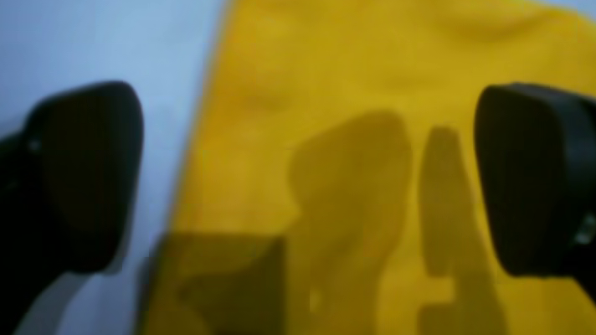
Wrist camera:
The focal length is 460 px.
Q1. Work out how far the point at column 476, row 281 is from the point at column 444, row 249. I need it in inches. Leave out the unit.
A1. 0.6

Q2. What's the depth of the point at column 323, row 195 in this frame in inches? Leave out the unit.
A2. 5.1

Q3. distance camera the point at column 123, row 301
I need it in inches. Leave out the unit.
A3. 4.7

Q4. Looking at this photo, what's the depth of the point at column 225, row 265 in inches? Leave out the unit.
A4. 4.9

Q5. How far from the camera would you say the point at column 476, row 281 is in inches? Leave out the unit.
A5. 5.3

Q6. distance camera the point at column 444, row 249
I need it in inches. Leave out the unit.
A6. 5.3

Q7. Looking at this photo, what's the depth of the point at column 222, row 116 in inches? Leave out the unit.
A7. 5.0

